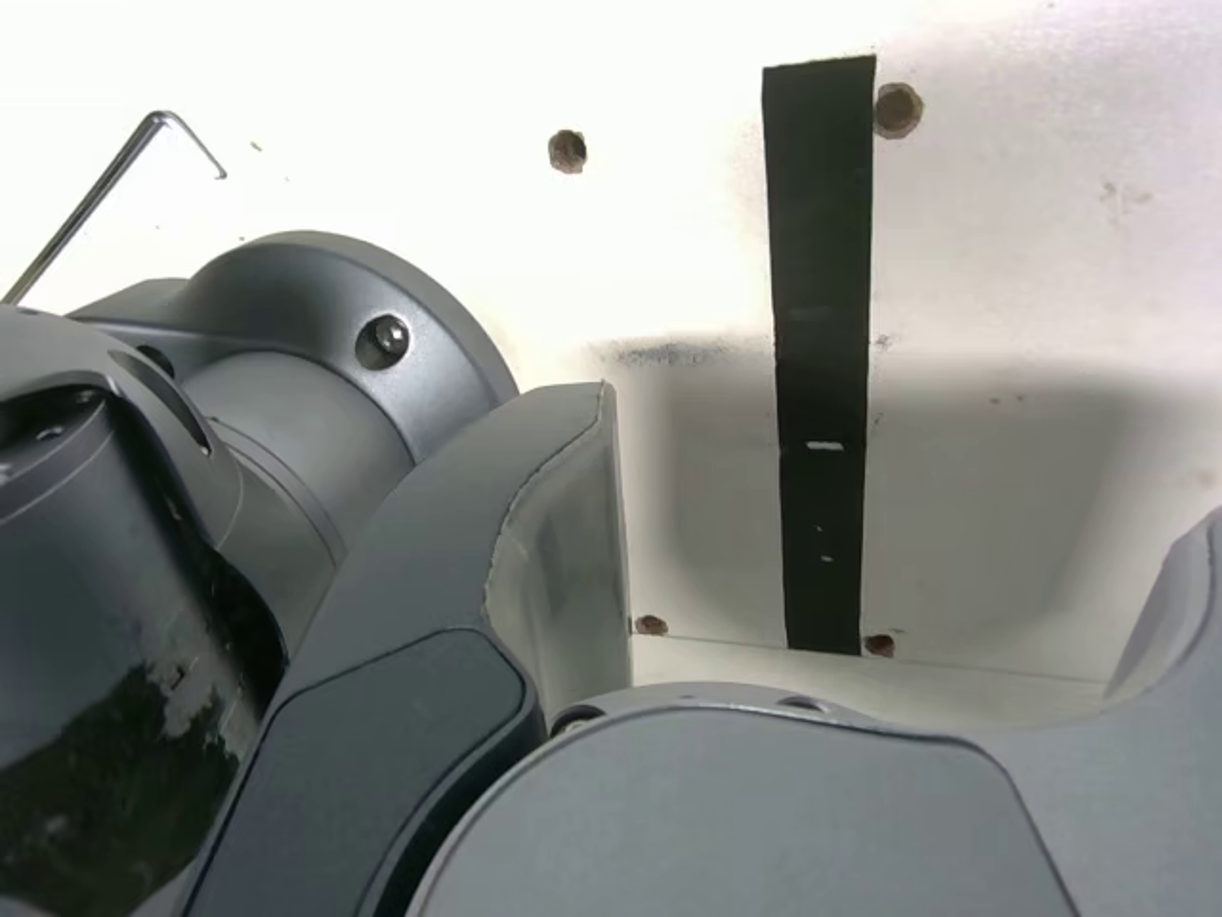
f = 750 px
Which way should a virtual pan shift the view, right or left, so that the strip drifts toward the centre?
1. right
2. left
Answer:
1. right
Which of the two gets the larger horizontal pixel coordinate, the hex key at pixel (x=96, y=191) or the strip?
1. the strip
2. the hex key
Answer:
1. the strip
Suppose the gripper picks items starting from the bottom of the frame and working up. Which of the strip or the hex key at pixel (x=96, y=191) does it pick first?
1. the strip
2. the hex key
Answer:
1. the strip
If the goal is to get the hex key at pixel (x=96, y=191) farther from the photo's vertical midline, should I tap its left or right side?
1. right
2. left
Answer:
1. right
